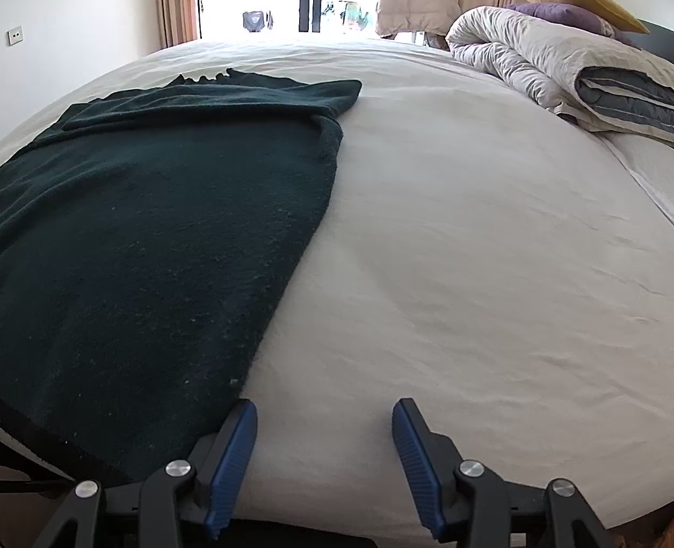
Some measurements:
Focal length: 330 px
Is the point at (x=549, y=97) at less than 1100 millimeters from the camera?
Yes
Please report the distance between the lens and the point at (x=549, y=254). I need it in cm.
The camera sees the point at (x=549, y=254) at a depth of 21.2 centimeters.
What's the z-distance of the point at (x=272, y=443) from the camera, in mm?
Relative to the camera, the point at (x=272, y=443) sits at a depth of 113 millimeters.
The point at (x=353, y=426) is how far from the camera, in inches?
From the lens, the point at (x=353, y=426) is about 4.7 inches away.
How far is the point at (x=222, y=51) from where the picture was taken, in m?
Seen from the camera, the point at (x=222, y=51) lies at a depth of 0.766 meters.
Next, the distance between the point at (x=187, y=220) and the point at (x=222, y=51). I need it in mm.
In the real scene, the point at (x=187, y=220) and the point at (x=222, y=51) are separated by 885 millimeters, point to point.
